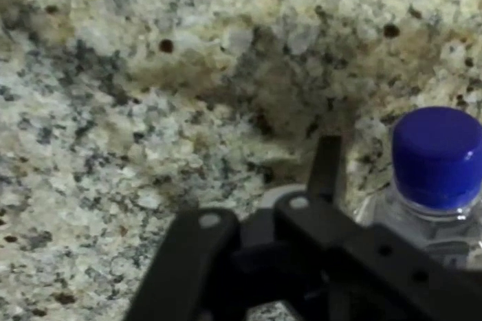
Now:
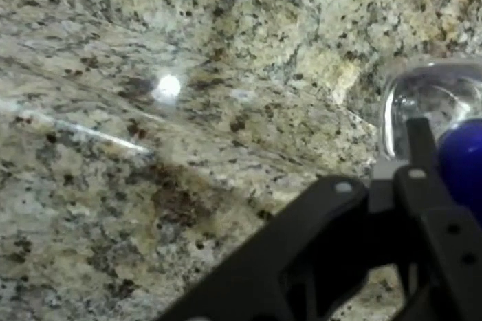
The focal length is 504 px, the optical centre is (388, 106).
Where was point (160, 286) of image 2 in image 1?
out of view
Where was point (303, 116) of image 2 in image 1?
out of view
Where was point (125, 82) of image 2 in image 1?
out of view
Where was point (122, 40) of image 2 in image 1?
out of view
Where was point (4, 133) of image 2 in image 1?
out of view
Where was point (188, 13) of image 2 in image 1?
out of view
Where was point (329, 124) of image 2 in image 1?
out of view
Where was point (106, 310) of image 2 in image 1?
out of view
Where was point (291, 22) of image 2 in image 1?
out of view
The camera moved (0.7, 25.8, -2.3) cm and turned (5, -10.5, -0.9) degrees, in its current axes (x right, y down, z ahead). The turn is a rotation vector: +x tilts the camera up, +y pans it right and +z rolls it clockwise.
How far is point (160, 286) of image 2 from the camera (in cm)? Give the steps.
Same point in image 1: out of view, so can't triangulate
Estimated depth ~ 25.0 cm
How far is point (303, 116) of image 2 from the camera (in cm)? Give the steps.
Same point in image 1: out of view, so can't triangulate
Estimated depth ~ 30.2 cm
